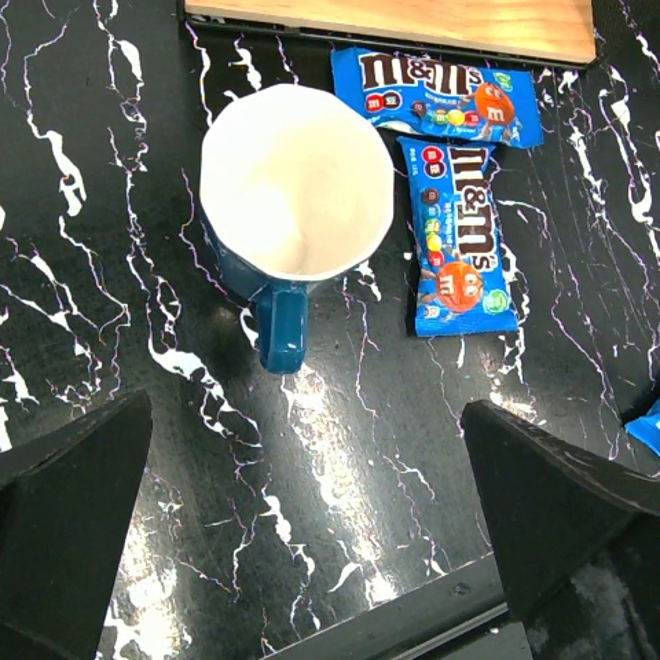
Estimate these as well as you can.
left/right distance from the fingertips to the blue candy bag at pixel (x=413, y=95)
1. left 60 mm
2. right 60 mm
2. right 60 mm
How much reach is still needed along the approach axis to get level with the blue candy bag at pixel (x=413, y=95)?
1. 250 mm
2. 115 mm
1. 250 mm
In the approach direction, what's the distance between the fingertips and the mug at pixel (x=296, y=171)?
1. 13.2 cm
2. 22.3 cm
1. 13.2 cm
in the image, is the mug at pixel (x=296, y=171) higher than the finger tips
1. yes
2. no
1. yes
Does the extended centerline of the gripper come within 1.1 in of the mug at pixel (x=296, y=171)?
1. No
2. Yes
2. Yes
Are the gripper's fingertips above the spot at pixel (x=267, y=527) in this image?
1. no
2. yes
2. yes
